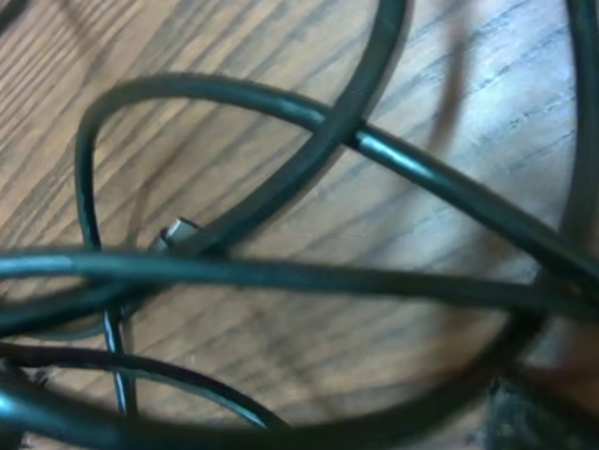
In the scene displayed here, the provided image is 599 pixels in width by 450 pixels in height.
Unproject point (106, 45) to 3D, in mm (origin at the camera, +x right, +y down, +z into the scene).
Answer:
(-63, -59, 153)

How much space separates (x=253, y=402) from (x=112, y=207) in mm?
76

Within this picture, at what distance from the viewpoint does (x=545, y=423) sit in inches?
3.14

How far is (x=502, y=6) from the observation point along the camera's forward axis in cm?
9.9

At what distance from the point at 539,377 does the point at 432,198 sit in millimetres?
41

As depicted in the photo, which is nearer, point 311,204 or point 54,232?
point 311,204

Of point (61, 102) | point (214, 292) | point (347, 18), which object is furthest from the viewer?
point (61, 102)

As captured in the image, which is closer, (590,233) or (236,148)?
(590,233)

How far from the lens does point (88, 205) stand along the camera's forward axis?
0.155 m

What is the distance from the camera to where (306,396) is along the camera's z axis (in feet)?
0.406

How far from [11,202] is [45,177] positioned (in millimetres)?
24

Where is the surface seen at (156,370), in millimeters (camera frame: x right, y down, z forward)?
(-41, 42, 138)

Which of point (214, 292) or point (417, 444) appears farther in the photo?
point (214, 292)

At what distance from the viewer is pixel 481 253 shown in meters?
0.103

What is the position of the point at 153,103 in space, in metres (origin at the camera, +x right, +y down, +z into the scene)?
(-0.045, -0.037, 0.144)

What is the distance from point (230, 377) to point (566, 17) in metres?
0.115

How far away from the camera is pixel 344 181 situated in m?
0.117

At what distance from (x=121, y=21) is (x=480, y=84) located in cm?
11.1

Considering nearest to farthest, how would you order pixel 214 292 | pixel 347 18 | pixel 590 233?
1. pixel 590 233
2. pixel 347 18
3. pixel 214 292

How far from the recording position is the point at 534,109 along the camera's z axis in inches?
3.83

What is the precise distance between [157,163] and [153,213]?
15 mm

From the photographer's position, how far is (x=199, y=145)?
5.38 inches

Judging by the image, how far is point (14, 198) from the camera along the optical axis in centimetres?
18.0
